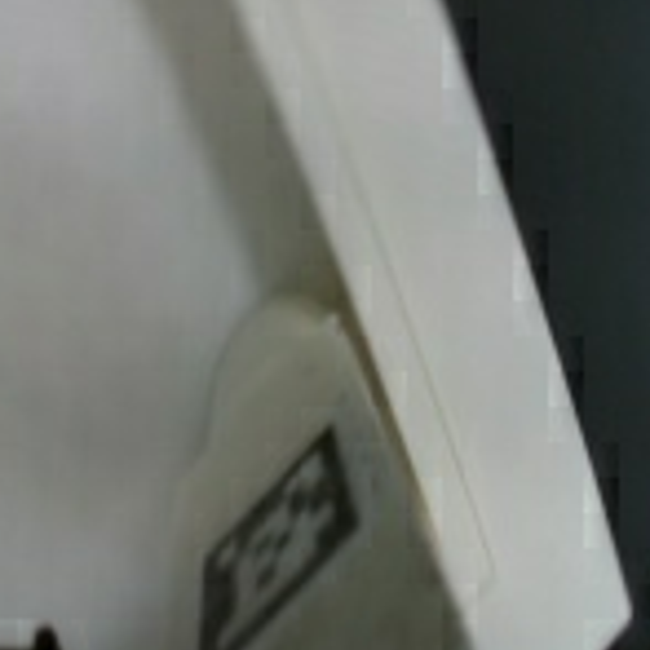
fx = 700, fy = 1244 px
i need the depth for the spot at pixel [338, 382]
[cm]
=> I'd estimate 10.4 cm.
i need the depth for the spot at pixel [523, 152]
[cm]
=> I'd estimate 14.8 cm.
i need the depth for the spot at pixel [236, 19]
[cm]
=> I'd estimate 13.5 cm.
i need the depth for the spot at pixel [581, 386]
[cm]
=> I'd estimate 15.6 cm.
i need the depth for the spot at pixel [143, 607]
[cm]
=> I'd estimate 14.9 cm.
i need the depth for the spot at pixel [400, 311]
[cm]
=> I'd estimate 12.0 cm.
